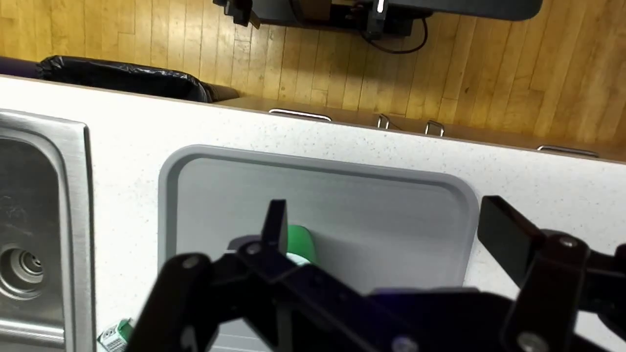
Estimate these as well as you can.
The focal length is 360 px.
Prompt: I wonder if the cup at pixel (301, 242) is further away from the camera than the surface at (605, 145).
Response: no

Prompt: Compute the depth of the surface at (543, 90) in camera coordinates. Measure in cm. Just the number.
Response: 136.7

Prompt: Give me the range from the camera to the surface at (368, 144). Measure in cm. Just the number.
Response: 45.3

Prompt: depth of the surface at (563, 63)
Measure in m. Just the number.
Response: 1.342

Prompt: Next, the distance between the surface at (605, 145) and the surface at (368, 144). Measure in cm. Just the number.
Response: 144.2

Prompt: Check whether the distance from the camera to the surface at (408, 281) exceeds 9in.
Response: yes

